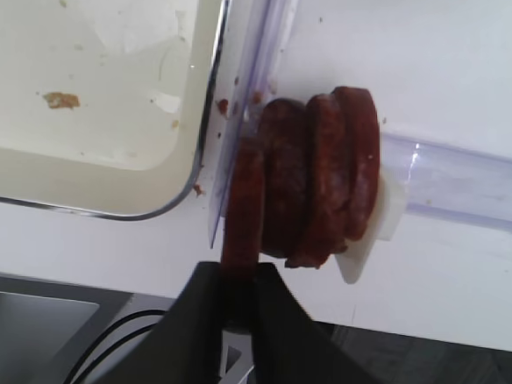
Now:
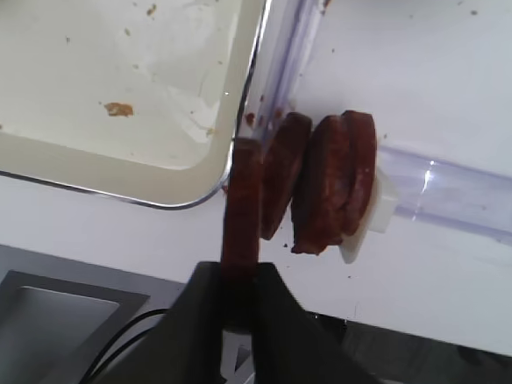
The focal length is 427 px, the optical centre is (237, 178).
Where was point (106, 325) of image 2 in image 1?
[84, 330]
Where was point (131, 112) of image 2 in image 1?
[76, 103]
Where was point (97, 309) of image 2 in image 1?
[76, 312]
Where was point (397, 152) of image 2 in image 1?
[399, 140]
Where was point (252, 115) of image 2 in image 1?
[225, 101]
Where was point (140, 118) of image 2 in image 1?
[89, 110]
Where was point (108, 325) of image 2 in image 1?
[86, 330]
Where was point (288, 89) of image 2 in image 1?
[267, 69]
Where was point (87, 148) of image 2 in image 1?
[28, 148]
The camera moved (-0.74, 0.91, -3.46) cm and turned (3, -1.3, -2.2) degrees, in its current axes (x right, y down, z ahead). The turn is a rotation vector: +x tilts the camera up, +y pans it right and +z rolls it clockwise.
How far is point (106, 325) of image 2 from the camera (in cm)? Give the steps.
Same point in image 1: (84, 330)
Lens distortion: small
Without the rotation = (84, 330) rotated by (-3, 1.3, 2.2) degrees = (86, 348)
Shift in y = 348 - 325 = 23 px
Pixels from centre = 348 - 178 = 170 px
Depth = (focal length * move down - pixels from centre * move ahead) / shift = (427 * 0.91 - 170 * (-3.46)) / 23 = (388.57 - (-588.2)) / 23 = 976.77 / 23 = 42.5 cm
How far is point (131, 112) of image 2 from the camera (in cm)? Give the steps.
Same point in image 1: (76, 103)
Lens distortion: small
Without the rotation = (76, 103) rotated by (-3, 1.3, 2.2) degrees = (91, 121)
Shift in x = 91 - 131 = -40 px
Pixels from centre = 91 - 237 = -146 px
Depth = (focal length * move right - pixels from centre * move ahead) / shift = (427 * (-0.74) - (-146) * (-3.46)) / (-40) = (-315.98 - 505.16) / (-40) = -821.14 / (-40) = 20.5 cm
